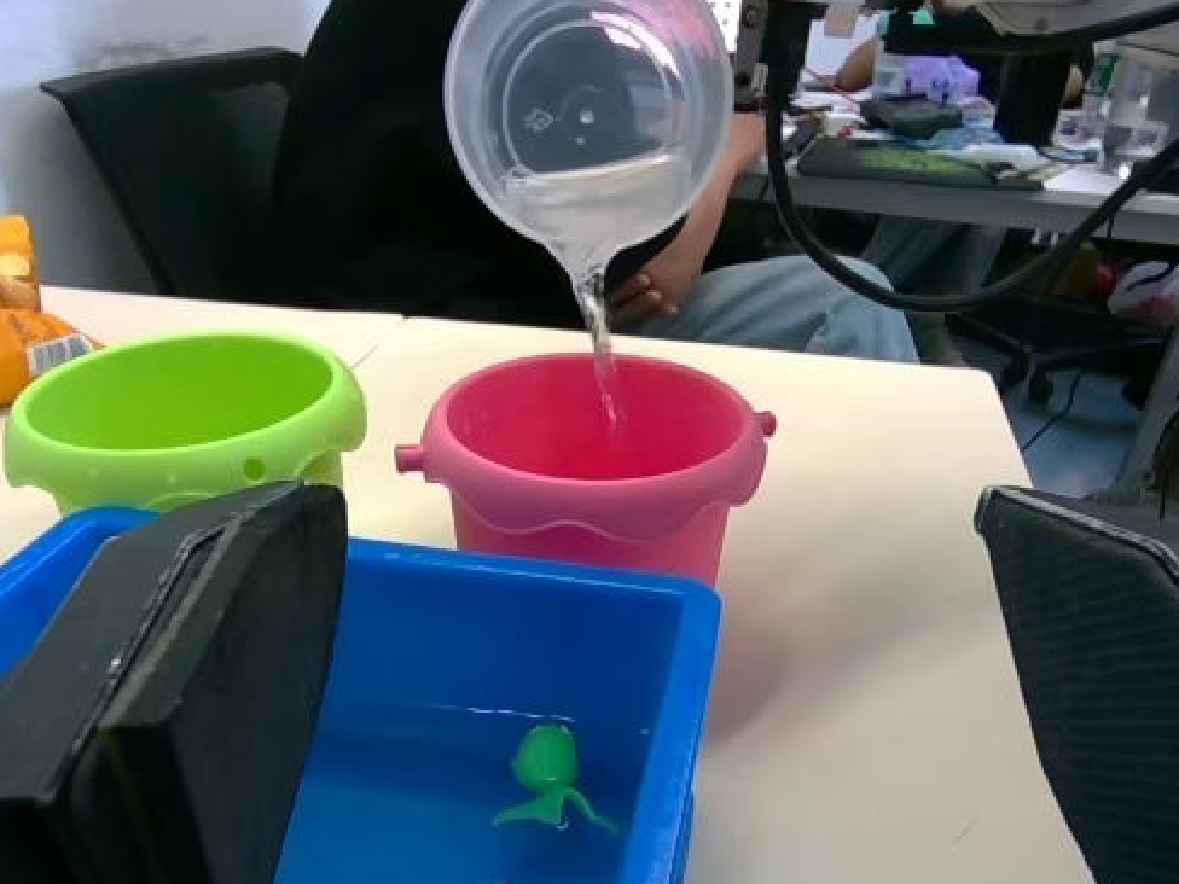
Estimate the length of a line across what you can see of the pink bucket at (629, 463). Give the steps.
Real size ≈ 11.2 cm
Edges: (424, 435), (758, 482)
Size in the image = sqrt((758 - 424)^2 + (482 - 435)^2) = 337 px
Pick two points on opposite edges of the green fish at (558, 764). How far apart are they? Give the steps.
Real size ≈ 2.8 cm
Edges: (555, 823), (561, 724)
Size in the image = sqrt((561 - 555)^2 + (823 - 724)^2) = 99 px
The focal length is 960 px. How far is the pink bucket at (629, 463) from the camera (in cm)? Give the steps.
Depth = focal length * real size / size in the image = 960 * 11.2 / 337 = 31.9 cm
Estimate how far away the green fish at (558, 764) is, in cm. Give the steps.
Depth = focal length * real size / size in the image = 960 * 2.8 / 99 = 27.2 cm
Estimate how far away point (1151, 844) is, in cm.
7.1
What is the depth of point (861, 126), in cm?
121.5
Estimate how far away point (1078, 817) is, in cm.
8.1
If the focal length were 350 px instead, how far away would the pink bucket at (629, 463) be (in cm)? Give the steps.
Depth = focal length * real size / size in the image = 350 * 11.2 / 337 = 11.6 cm
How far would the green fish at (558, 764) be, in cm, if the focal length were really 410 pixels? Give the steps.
Depth = focal length * real size / size in the image = 410 * 2.8 / 99 = 11.6 cm
